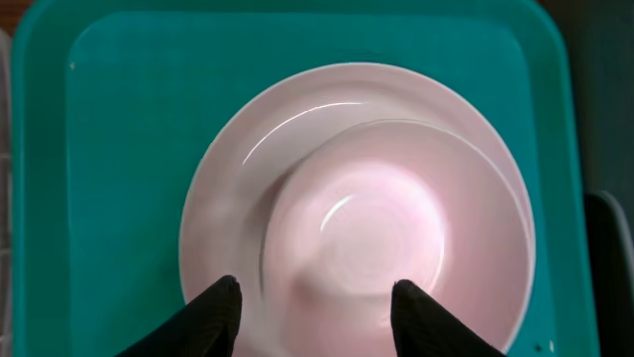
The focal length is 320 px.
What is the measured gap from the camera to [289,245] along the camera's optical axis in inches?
6.88

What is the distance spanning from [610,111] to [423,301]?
0.184m

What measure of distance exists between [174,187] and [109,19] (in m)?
0.097

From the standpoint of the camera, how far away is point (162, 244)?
0.552 feet

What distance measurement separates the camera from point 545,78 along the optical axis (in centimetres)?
20.2

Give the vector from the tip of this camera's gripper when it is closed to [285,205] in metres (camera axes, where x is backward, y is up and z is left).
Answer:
(-0.080, 0.019, 0.016)

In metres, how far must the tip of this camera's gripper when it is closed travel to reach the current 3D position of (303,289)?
0.084

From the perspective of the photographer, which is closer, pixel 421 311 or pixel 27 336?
pixel 421 311

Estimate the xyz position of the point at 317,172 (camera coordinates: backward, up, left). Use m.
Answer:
(-0.179, 0.004, 0.000)

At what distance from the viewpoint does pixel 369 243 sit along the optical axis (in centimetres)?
18.2

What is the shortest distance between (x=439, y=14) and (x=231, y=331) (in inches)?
8.26

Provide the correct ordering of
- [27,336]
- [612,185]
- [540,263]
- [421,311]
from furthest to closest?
[540,263], [612,185], [27,336], [421,311]

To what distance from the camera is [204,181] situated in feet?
0.506

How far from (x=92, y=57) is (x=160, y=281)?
124mm

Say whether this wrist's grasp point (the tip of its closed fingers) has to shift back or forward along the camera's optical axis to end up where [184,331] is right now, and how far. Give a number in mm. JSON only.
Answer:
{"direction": "back", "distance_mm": 33}

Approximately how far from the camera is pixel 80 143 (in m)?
0.165

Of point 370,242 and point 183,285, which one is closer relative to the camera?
point 183,285

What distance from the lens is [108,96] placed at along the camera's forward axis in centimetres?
16.9

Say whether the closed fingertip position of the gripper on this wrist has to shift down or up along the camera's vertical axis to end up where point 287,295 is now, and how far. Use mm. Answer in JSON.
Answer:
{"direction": "down", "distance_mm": 29}

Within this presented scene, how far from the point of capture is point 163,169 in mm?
171

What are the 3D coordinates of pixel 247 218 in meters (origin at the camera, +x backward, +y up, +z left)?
(-0.171, -0.021, 0.037)

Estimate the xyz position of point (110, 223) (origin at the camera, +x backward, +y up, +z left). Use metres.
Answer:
(-0.165, -0.023, 0.107)

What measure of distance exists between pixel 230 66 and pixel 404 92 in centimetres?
9.9

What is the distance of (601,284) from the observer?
18.6 centimetres

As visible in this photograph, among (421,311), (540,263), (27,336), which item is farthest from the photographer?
(540,263)

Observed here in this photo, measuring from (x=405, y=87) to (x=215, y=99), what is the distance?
0.106 metres

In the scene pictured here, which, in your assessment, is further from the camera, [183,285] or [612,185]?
[612,185]
